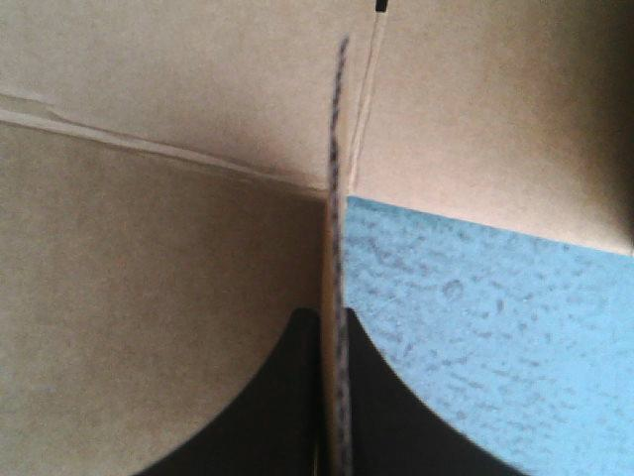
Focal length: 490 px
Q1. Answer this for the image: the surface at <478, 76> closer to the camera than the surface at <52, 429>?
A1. Nope.

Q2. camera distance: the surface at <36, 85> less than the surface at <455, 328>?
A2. Yep.

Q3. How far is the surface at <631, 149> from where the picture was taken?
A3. Roughly 22.4 cm.

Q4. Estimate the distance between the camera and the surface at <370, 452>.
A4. Roughly 6.4 cm.

